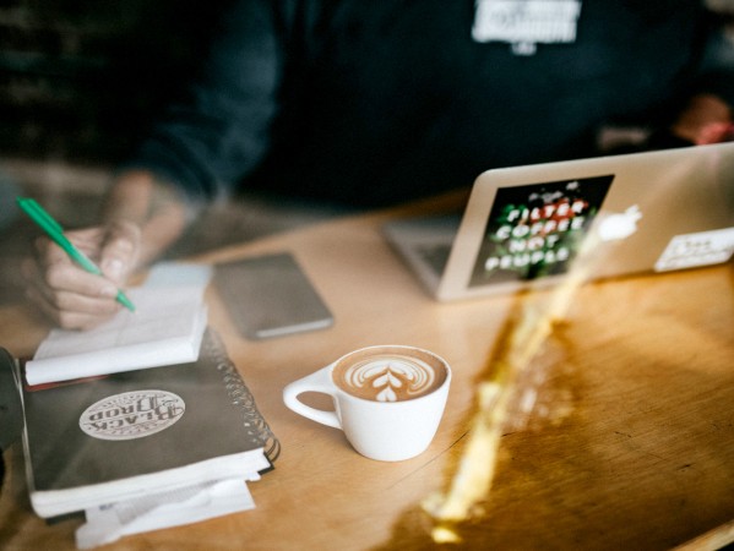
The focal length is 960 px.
Prompt: What's the difference between how far the open notebook seen at (132, 331) is and how far the white coffee cup seen at (380, 399) is from the camera? Measure in metres. No need to be exact.
Response: 0.11

Prompt: How distant is the open notebook seen at (132, 331) from the white coffee cup seen at (380, 399)? Measure in metres. No need to be exact.
Response: 0.22

Prompt: What's the depth to the point at (558, 391)? Measure in metres. No need to be exact.
Response: 0.71

Prompt: Between the point at (523, 250) and the point at (143, 443), what's closest to the camera?
Response: point at (143, 443)

